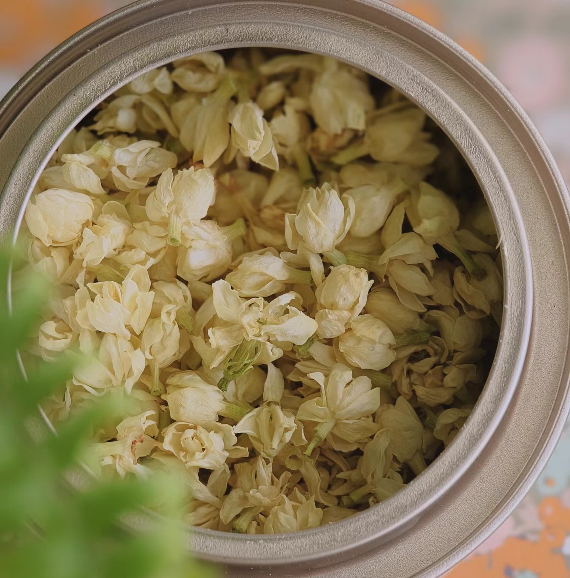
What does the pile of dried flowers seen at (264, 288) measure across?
7.6cm
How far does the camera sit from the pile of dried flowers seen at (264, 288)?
14.6cm
